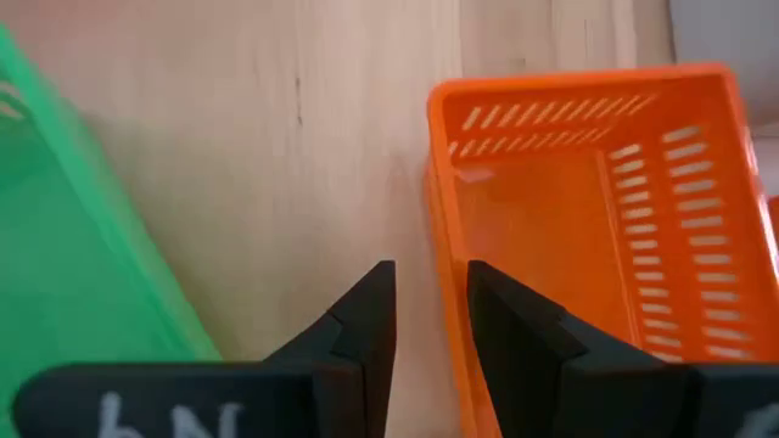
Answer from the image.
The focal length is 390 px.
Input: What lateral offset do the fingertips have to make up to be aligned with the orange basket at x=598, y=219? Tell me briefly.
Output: Should be 90 mm to the right.
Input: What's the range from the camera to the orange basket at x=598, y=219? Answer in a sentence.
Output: It's roughly 187 mm from the lens.
